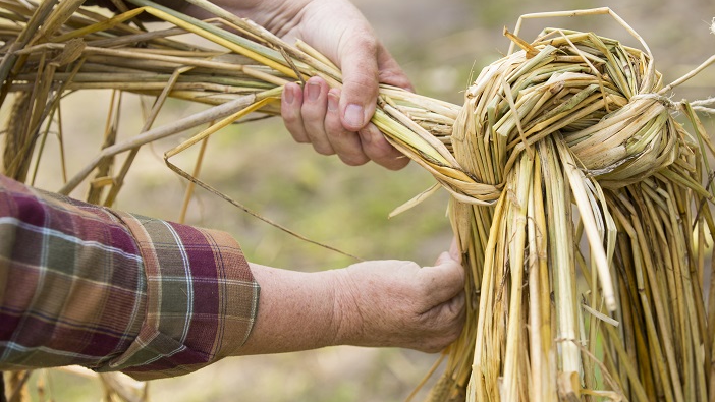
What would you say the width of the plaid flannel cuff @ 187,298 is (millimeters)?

95 millimeters

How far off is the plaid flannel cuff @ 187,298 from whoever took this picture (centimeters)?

80.2 centimeters

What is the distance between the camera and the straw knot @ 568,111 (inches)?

32.0 inches

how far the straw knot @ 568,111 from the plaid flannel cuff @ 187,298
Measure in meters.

0.276 meters

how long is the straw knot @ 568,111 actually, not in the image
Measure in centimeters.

14.1 centimeters

